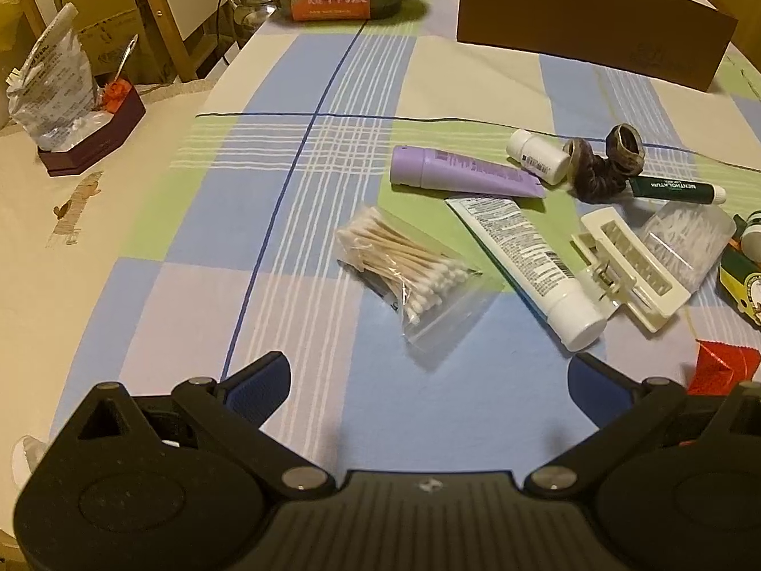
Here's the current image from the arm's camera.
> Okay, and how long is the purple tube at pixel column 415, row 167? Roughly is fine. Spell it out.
eleven centimetres
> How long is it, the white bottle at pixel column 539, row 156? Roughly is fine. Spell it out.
five centimetres
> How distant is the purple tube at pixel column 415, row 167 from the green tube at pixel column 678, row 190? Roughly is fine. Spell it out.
nineteen centimetres
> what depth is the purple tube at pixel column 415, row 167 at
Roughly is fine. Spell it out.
twenty-nine centimetres
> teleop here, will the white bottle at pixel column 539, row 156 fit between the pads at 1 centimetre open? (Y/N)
N
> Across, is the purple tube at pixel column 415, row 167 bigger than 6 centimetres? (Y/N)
N
